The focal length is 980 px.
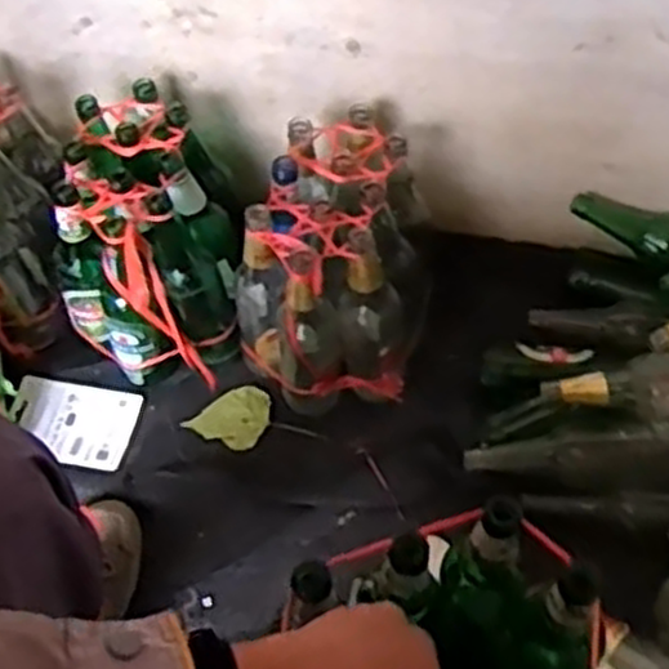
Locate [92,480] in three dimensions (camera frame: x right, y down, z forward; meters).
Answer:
(-0.276, 0.165, 1.123)

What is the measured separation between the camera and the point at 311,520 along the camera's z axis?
108.2cm

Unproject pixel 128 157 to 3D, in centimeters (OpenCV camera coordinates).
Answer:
(-23.1, -19.8, 109.1)

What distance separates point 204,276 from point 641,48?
523 mm

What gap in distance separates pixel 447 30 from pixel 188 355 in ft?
1.544

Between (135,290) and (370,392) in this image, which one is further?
(370,392)

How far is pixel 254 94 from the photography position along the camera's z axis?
45.53 inches

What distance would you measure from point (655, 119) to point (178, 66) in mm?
549

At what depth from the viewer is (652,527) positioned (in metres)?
1.032

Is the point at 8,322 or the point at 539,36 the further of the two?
the point at 8,322

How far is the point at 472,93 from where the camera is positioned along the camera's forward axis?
3.573ft

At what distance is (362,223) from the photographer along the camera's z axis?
3.295 ft

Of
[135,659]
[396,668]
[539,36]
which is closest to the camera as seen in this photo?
[135,659]

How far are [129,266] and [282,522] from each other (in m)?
0.327

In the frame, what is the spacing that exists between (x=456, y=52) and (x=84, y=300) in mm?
503

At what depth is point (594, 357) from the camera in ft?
3.681

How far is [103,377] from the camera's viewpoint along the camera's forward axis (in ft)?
3.947

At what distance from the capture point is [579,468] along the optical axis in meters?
1.028

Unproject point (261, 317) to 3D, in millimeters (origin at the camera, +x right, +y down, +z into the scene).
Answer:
(-88, -21, 1172)

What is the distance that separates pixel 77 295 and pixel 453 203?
0.470 meters

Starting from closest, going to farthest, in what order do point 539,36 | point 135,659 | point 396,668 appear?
point 135,659, point 396,668, point 539,36

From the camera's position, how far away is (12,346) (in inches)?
46.75

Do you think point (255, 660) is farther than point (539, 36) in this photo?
No
